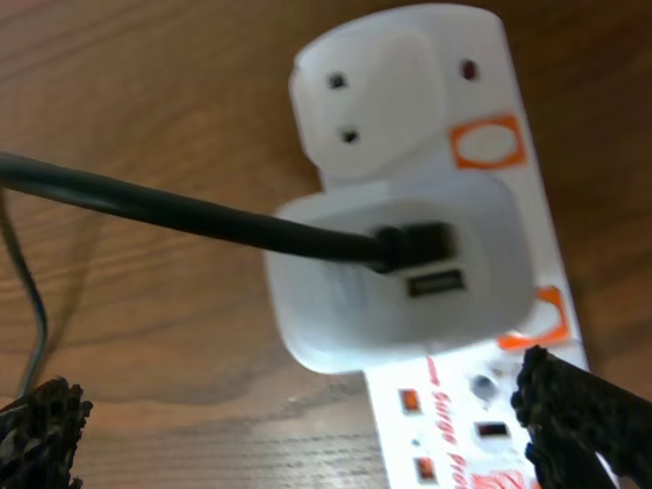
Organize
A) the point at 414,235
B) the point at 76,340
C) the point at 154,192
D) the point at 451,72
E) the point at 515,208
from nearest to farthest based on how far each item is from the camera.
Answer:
the point at 154,192
the point at 414,235
the point at 515,208
the point at 451,72
the point at 76,340

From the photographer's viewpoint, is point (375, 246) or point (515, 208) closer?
point (375, 246)

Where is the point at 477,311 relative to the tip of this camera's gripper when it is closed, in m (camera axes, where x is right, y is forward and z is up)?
(0.046, 0.015, 0.018)

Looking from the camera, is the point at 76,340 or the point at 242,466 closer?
the point at 242,466

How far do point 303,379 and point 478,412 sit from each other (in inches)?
2.74

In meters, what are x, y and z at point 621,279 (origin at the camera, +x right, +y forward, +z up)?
(0.096, 0.153, -0.011)

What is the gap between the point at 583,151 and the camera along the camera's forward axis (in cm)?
15.5

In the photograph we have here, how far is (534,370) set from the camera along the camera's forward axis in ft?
0.305

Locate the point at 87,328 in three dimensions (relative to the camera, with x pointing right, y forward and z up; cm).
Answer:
(-12.0, 21.0, -4.2)

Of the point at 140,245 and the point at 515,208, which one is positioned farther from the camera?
the point at 140,245

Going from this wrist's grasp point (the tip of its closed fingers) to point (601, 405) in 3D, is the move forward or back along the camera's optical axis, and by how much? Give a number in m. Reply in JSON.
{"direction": "back", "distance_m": 0.020}

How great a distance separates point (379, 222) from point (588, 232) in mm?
86

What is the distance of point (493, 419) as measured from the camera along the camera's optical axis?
0.457 ft

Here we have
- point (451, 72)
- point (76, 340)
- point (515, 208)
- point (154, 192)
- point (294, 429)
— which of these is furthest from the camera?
point (76, 340)

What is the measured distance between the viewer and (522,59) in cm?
15.9

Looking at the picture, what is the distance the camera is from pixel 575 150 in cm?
15.6

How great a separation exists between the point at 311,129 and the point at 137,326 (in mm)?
127

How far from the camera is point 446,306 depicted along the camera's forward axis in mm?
110

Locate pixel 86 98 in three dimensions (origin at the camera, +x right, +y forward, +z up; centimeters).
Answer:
(-12.0, 20.8, 7.3)

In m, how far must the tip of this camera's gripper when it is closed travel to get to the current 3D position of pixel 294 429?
0.098

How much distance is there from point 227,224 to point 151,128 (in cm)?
16.1

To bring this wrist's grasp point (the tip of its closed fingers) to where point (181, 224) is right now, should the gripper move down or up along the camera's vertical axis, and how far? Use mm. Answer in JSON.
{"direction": "up", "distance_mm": 37}

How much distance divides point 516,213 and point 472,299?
0.076 feet

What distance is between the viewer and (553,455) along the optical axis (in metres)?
0.088

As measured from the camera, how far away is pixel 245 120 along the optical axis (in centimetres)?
18.6

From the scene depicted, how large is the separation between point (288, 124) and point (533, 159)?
0.091 meters

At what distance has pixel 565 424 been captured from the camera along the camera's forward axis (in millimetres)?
84
